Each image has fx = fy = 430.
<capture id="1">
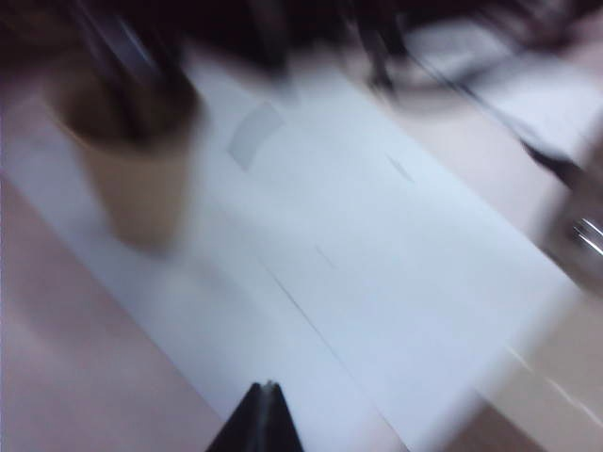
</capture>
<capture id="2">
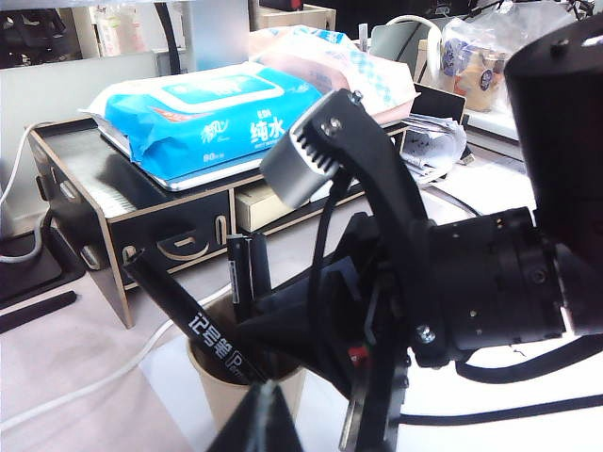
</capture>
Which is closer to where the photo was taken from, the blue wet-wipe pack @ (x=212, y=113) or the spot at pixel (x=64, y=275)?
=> blue wet-wipe pack @ (x=212, y=113)
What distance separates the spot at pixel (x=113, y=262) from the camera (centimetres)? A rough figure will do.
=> 33
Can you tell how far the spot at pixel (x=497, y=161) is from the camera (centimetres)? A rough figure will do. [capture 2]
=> 70
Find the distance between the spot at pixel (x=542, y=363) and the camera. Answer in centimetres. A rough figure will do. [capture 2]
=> 17
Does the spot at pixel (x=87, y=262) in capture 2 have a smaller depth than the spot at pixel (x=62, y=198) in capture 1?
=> no
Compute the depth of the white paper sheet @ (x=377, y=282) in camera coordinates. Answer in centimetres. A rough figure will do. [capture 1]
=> 30
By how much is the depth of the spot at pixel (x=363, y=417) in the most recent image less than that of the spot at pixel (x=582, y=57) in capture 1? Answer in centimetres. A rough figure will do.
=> 48
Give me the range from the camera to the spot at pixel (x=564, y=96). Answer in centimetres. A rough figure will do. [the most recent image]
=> 12
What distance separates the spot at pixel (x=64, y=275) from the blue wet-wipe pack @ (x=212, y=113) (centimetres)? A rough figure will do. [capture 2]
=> 22
